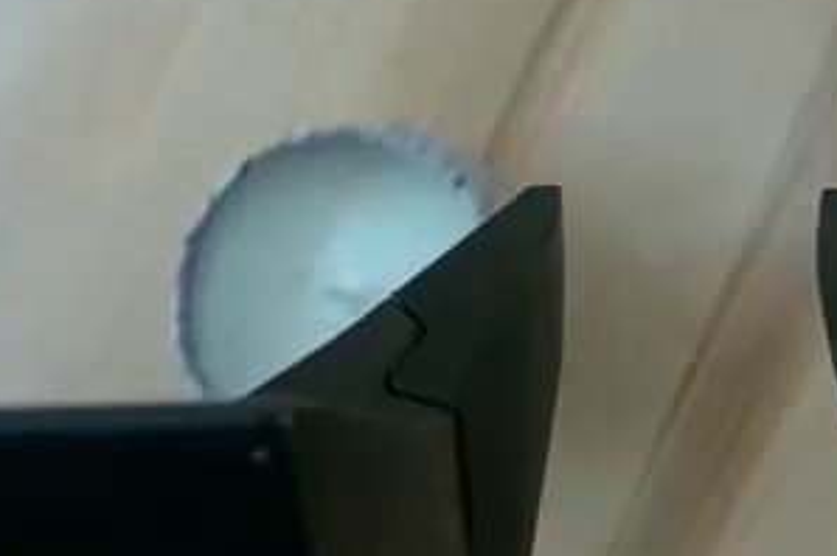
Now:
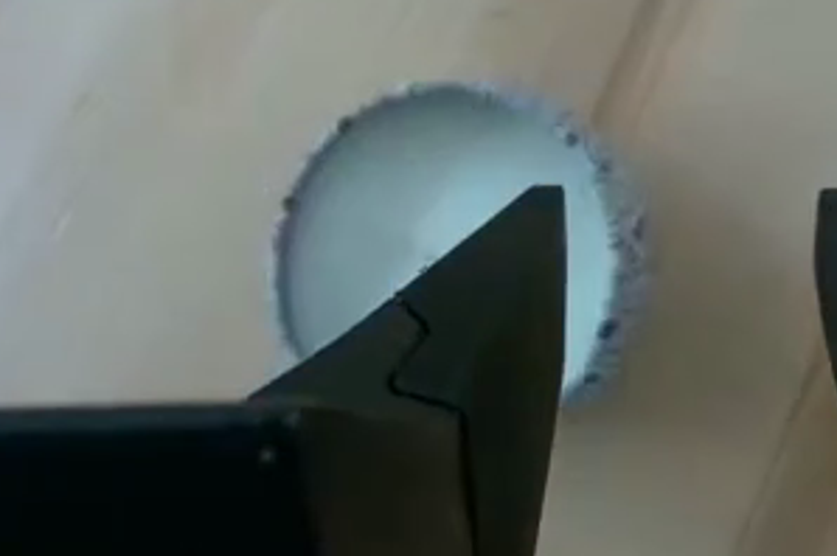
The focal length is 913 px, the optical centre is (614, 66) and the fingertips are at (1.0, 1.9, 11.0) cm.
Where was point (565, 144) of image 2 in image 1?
[452, 188]
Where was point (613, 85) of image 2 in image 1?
[503, 128]
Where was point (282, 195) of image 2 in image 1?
[184, 232]
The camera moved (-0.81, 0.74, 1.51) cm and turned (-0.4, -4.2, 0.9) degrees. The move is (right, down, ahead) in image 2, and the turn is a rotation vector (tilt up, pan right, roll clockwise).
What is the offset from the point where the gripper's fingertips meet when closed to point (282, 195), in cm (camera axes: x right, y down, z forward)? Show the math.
Match in image 1: (184, 232)
Lens distortion: small, but the point shifts too little to triangulate reliably
Depth ≈ 18.6 cm
Right of the camera = (x − centre x) × depth ÷ focal length = (282 − 614) × 18.6 ÷ 913 = -6.8 cm
Down from the camera = (y − centre y) × depth ÷ focal length = (195 − 66) × 18.6 ÷ 913 = 2.6 cm
From the fingertips = (right, down, depth) − fingertips = (-6.8, 2.6, 18.6) − (1.0, 1.9, 11.0) = (-7.8, 0.7, 7.6) cm
Would the fingertips close on that exact spot? no
